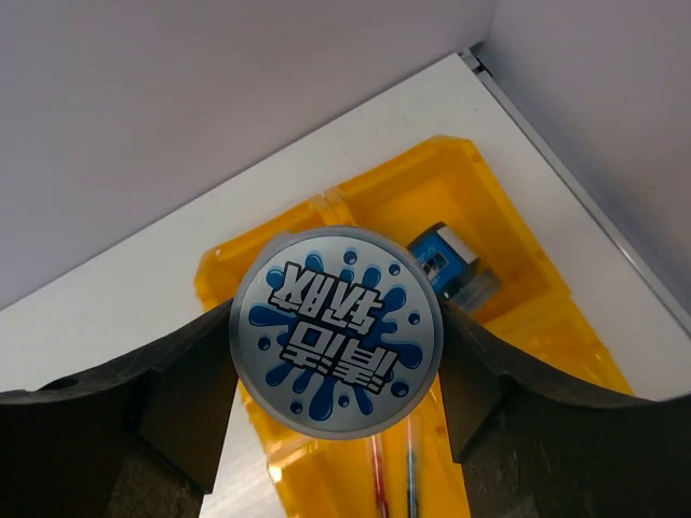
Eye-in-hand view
distance from camera to the spot at pixel (121,380) in metres? Tell me briefly.
Looks like 0.077 m.
quick check: the spot at pixel (184,75) or the spot at pixel (609,295) closer to cam? Tell me briefly.
The spot at pixel (184,75) is the nearer one.
The spot at pixel (456,451) and the spot at pixel (312,64): which of them is farther from the lens? Tell me briefly.
The spot at pixel (312,64) is further.
Guess how far the spot at pixel (346,463) is from the lens. I need it in metres. Tell me briefly.
0.348 m.
The spot at pixel (659,150) closer than 0.51 m to the lens? Return a boolean.
true
